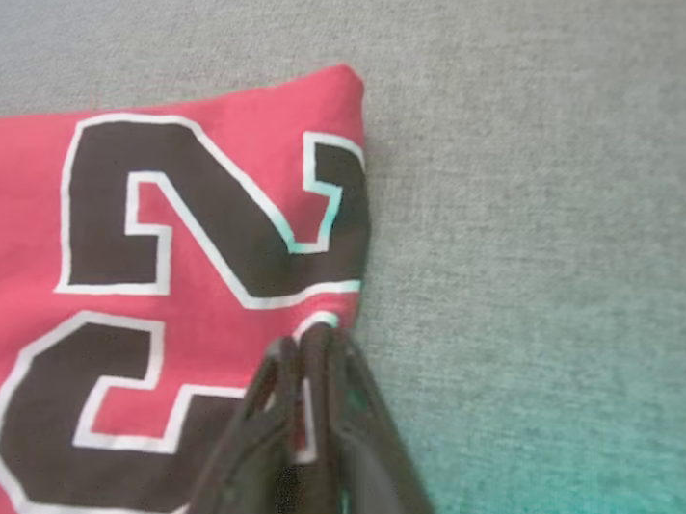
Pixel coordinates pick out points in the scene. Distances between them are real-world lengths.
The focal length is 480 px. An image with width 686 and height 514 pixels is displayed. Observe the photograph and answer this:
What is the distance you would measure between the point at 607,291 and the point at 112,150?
0.11m

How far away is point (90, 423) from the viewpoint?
83 mm

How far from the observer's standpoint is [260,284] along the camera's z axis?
0.10 meters

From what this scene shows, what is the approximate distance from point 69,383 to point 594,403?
0.10 meters

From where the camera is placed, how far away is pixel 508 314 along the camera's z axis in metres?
0.10

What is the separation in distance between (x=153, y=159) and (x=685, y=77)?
0.12 metres

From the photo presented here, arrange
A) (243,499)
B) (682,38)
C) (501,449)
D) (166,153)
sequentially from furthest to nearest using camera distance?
1. (682,38)
2. (166,153)
3. (501,449)
4. (243,499)

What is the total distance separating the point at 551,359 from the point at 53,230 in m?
0.11

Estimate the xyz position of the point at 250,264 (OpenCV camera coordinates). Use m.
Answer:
(-0.019, 0.001, 0.097)

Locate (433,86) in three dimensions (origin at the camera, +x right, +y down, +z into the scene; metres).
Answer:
(0.024, -0.045, 0.135)

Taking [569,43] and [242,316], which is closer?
[242,316]

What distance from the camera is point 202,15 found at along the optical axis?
0.19 m

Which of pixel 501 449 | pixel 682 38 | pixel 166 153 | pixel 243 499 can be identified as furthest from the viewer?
pixel 682 38

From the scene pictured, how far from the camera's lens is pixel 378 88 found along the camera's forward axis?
13.9 cm

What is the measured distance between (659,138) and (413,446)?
8.7cm

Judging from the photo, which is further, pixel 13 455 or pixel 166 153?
pixel 166 153

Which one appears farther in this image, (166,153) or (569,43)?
(569,43)

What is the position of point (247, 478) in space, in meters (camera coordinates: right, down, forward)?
(-0.014, 0.033, 0.066)

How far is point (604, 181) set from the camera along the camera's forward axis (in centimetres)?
10.9

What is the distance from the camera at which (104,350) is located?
0.300 ft

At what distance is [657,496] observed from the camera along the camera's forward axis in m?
0.08

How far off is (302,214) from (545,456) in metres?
0.07

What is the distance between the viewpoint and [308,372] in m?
0.09
